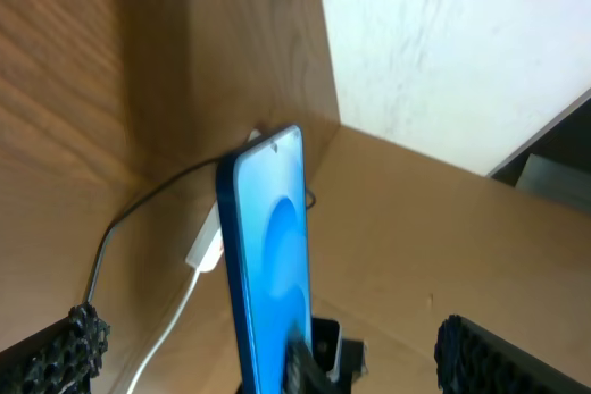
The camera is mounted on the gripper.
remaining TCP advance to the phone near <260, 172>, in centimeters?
5.7 centimeters.

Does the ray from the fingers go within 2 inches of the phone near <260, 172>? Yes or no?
Yes.

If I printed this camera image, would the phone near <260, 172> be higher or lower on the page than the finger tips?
Higher.

